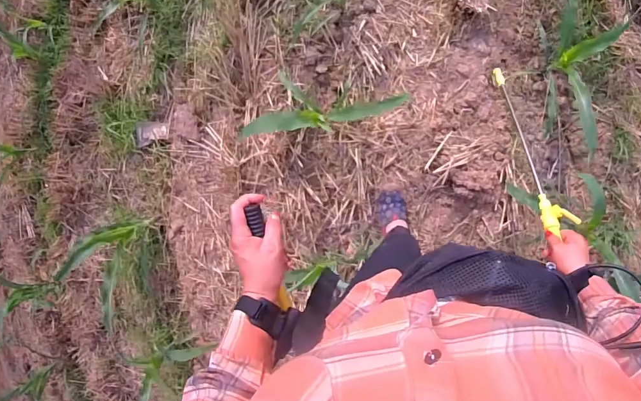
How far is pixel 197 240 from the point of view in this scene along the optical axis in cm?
135.9

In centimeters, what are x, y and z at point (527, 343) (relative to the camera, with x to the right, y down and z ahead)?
(13.0, 10.2, 22.6)

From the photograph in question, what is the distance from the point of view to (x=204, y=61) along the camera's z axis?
1.303m

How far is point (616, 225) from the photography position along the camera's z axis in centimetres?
102.0

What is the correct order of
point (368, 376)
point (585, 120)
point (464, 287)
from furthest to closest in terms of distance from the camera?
1. point (585, 120)
2. point (464, 287)
3. point (368, 376)

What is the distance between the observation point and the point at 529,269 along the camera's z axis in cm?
35.1

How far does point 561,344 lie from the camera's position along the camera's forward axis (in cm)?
22.0

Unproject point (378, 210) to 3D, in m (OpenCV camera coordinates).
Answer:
(0.181, 0.030, 1.224)

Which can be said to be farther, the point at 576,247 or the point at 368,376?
the point at 576,247

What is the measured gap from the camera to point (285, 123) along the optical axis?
1.058 m

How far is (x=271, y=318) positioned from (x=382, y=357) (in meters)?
0.245

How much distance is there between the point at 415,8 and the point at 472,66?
29.6 centimetres

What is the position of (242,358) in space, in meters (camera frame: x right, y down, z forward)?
(-0.094, 0.175, 0.410)

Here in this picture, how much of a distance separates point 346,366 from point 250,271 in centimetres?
23.6

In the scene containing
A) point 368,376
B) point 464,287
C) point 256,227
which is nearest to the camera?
point 368,376

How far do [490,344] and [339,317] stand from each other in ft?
0.862

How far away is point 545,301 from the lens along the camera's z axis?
33.9 cm

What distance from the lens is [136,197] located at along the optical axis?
1451 mm

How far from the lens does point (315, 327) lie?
0.498 metres

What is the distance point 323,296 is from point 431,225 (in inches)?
27.39

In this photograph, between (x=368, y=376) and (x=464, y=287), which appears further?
(x=464, y=287)

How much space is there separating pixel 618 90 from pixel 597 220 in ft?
1.649
